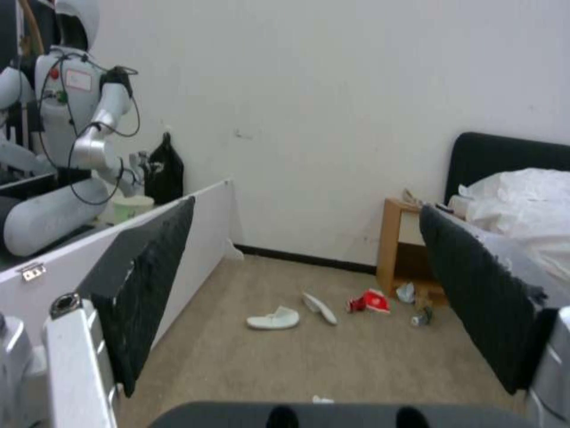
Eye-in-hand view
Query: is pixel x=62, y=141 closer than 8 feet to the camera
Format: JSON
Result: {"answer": true}
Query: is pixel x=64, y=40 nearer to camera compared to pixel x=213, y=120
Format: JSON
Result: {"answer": true}
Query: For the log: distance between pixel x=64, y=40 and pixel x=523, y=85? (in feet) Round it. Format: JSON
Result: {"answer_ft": 9}
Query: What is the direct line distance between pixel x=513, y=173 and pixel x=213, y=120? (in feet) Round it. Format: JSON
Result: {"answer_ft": 6}
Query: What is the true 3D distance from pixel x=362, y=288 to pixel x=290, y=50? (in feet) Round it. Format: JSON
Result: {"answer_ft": 4}
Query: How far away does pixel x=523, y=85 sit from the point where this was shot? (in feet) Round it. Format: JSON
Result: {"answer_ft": 6}
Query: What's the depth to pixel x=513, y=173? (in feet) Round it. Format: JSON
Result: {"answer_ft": 6}
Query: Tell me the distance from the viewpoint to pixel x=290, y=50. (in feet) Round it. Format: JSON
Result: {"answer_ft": 6}
